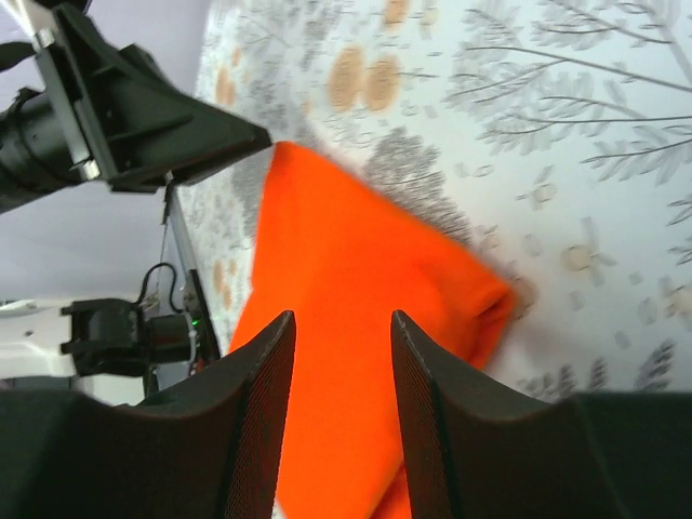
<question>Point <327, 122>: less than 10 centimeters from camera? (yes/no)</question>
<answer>no</answer>
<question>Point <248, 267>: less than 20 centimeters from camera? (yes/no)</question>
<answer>no</answer>
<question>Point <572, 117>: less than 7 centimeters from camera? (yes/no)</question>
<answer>no</answer>
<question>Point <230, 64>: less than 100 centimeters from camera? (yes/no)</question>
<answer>yes</answer>
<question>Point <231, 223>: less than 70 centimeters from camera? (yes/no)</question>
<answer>yes</answer>
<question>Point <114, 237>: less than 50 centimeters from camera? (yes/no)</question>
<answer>no</answer>
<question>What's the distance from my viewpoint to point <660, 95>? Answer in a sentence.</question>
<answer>The camera is 12.2 centimeters from point <660, 95>.</answer>
